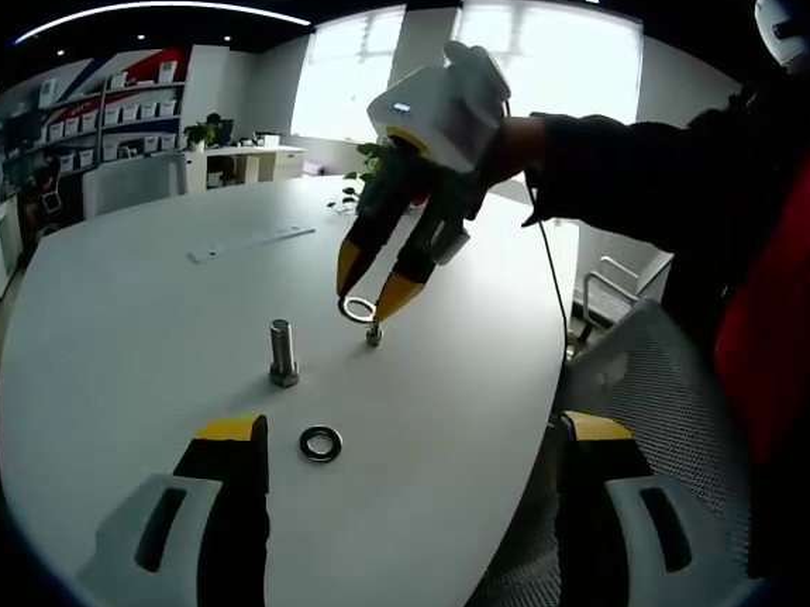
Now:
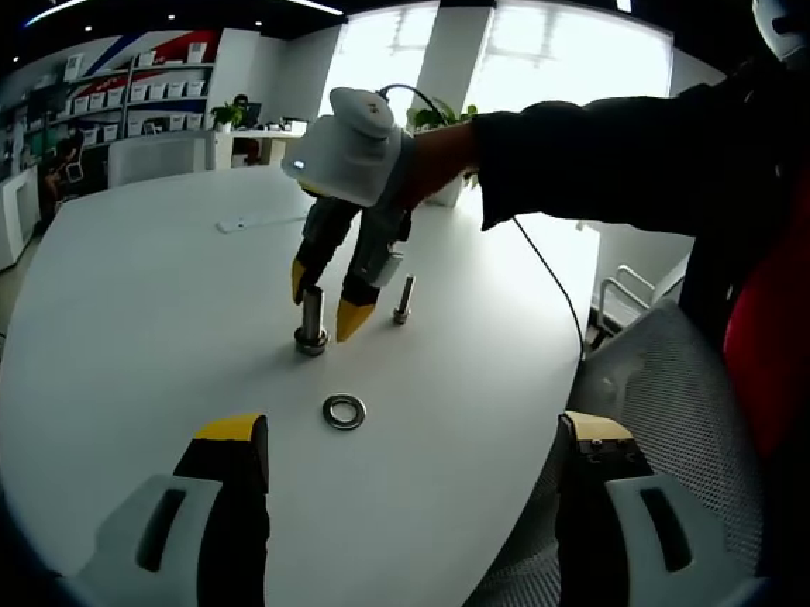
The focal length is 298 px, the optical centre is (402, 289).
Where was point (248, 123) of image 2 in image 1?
[221, 140]
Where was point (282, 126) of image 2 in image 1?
[255, 141]
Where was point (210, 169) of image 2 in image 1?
[184, 192]
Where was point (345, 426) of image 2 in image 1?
[322, 458]
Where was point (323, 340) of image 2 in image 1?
[296, 370]
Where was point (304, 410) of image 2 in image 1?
[283, 444]
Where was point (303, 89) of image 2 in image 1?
[274, 103]
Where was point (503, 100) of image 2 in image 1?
hidden
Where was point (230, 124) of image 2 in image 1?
[203, 143]
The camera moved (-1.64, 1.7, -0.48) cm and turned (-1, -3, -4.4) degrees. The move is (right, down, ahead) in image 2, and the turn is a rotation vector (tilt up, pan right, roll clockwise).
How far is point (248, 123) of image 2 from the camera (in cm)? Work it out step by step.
Match in image 1: (221, 140)
Lens distortion: too large to triangulate
Depth by eye ≈ 273.5 cm
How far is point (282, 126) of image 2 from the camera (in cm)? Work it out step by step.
Match in image 1: (255, 141)
Lens distortion: too large to triangulate
Depth by eye ≈ 309.9 cm
